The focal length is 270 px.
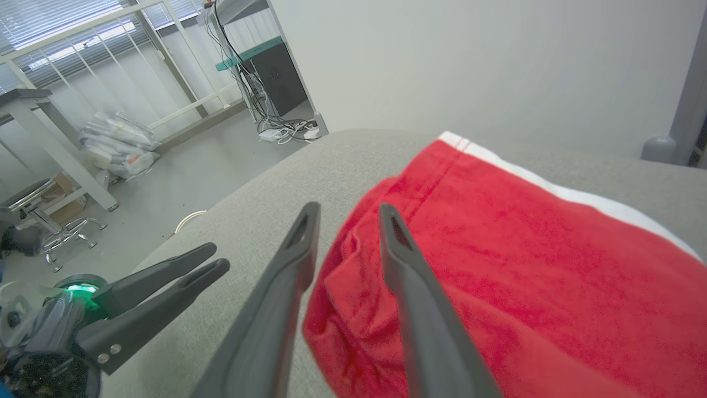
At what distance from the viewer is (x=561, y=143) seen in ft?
1.649

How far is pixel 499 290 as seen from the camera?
0.620ft

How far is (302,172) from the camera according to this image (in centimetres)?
43.2

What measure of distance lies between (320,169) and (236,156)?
165.9 cm

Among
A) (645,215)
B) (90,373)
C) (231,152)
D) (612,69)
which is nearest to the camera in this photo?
(90,373)

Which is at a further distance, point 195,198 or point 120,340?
point 195,198

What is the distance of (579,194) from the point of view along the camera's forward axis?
23.3 centimetres

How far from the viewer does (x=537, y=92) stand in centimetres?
48.8

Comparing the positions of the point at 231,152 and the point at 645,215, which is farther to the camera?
the point at 231,152

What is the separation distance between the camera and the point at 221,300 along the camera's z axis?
251mm

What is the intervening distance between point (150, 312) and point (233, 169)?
1.715 metres

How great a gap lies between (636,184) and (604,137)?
30.1 centimetres

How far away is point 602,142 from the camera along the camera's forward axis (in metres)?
0.454

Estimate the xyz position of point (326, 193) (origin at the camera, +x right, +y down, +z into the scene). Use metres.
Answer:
(-0.033, -0.003, 0.349)

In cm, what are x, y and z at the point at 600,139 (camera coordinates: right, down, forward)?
(43.1, -9.9, 45.3)

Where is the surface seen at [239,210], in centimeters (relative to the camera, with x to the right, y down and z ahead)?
(-16.1, 2.0, 39.0)

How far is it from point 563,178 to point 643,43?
0.297m

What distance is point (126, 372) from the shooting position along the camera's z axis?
23.0cm

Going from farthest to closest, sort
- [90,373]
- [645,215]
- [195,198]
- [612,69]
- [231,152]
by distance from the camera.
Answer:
[231,152] > [195,198] > [612,69] > [645,215] > [90,373]

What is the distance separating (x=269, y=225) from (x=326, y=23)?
0.704m

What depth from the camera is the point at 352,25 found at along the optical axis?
0.714 m

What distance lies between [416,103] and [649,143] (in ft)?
1.503
